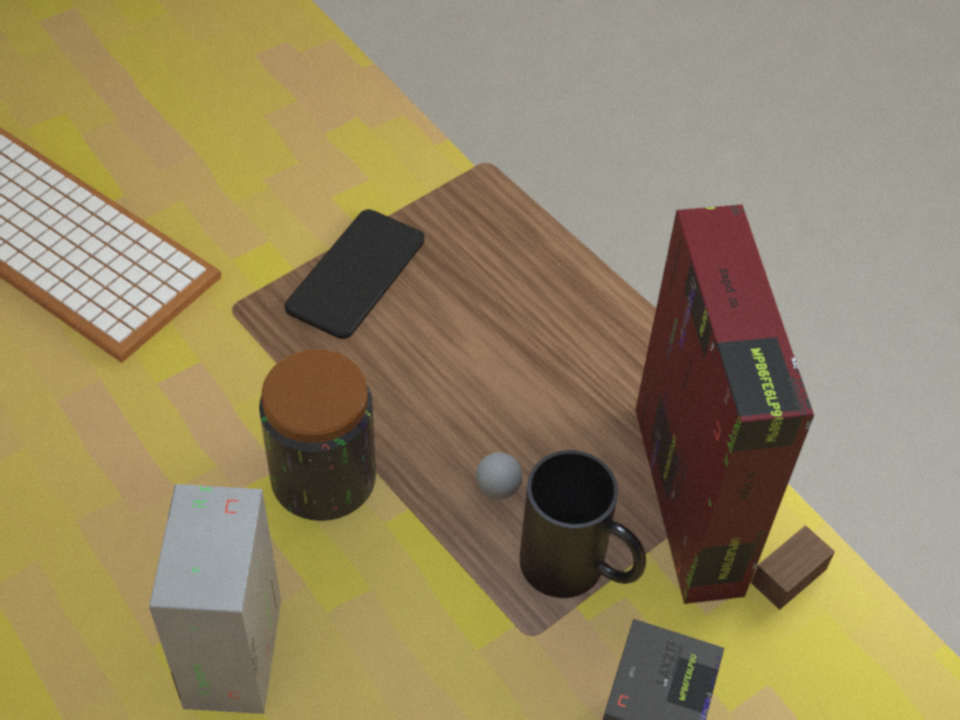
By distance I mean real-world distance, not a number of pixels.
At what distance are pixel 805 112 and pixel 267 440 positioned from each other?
152.8cm

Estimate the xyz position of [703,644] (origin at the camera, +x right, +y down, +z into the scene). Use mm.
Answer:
(156, 199, 996)

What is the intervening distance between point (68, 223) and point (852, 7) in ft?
5.501

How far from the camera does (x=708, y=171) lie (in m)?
2.304

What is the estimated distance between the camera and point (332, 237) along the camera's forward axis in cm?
138.9

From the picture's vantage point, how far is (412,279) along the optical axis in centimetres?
135.9

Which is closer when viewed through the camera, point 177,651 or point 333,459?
point 177,651

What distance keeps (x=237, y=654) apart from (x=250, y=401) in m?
0.312

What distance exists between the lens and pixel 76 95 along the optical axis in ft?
4.914

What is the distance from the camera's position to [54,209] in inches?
54.38

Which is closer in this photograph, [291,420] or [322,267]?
[291,420]

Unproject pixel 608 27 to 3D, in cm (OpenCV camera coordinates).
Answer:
(22.6, -58.4, 250.9)

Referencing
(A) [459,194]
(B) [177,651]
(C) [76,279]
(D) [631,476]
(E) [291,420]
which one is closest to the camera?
(B) [177,651]

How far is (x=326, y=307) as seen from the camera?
4.346 ft

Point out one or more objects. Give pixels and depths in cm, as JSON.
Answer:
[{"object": "block", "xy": [792, 567], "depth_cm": 115.0}]

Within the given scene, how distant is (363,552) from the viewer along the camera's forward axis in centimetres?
118.1

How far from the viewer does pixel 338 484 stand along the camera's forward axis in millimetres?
1151

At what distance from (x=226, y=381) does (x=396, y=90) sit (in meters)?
0.410
